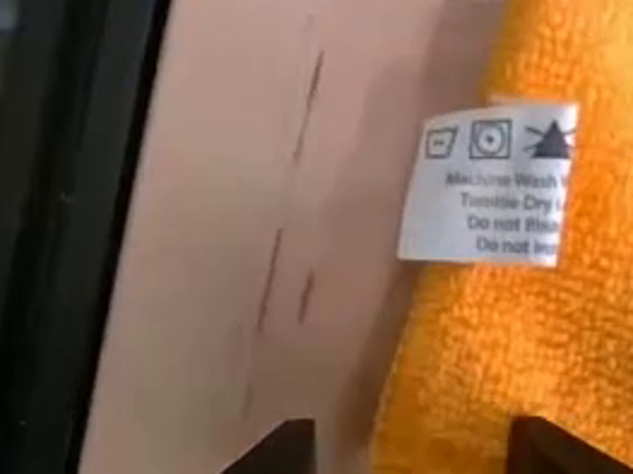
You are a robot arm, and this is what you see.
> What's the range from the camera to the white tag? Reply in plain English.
The white tag sits about 100 mm away.
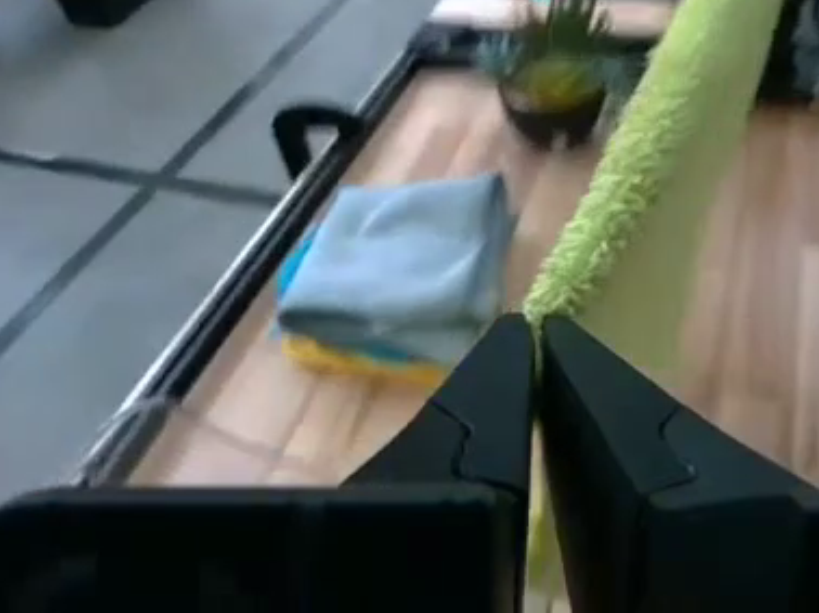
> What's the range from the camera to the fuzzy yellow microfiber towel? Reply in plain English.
The fuzzy yellow microfiber towel sits about 150 mm away.
